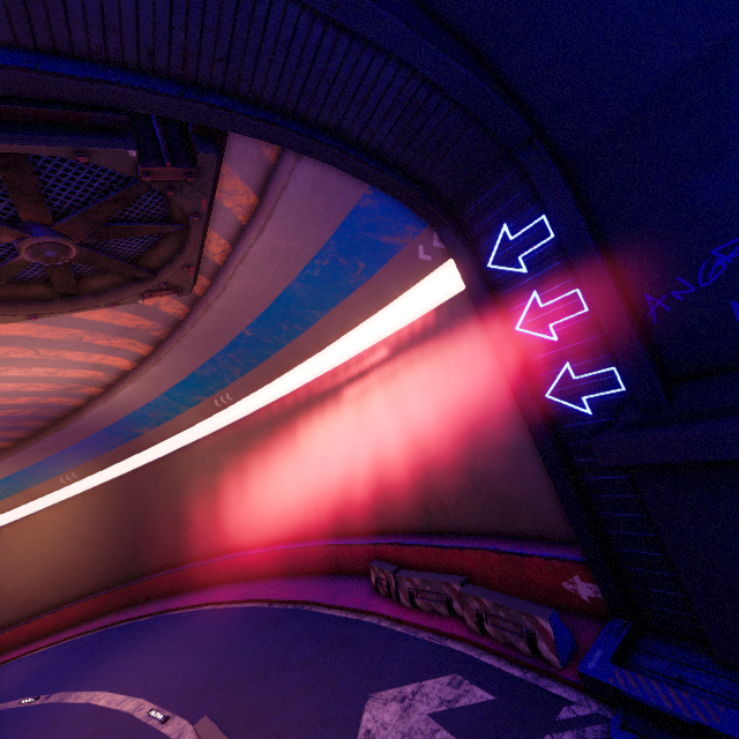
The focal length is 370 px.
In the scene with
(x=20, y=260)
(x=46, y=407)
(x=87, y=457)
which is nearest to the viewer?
(x=20, y=260)

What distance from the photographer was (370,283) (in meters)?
10.4

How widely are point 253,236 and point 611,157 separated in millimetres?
7621

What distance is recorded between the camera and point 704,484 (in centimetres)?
533

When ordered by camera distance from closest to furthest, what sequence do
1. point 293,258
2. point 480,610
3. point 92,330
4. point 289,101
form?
point 289,101 → point 480,610 → point 293,258 → point 92,330

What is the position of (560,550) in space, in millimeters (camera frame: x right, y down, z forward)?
(4327, 4092, 8367)

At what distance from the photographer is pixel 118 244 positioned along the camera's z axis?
27.1ft

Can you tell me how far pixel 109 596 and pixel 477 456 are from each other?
25823 mm

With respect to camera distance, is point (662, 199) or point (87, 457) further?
point (87, 457)

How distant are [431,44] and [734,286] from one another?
5154mm

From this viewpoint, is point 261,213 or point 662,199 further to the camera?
point 261,213

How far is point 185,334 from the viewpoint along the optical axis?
13789 mm

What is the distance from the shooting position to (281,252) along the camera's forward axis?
9.92 meters

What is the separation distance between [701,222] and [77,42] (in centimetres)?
826

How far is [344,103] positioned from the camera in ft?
19.9

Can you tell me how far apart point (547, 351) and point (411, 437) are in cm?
556

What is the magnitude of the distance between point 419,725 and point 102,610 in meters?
25.1

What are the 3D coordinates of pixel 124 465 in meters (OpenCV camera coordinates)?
(-15.49, 6.09, 23.33)

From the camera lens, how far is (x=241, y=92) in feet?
18.7

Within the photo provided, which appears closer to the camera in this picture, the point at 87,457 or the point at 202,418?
the point at 202,418

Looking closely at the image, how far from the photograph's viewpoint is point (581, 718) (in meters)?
6.11

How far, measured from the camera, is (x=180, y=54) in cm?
502

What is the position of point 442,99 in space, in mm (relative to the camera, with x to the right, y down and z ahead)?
(1174, -4315, 5914)
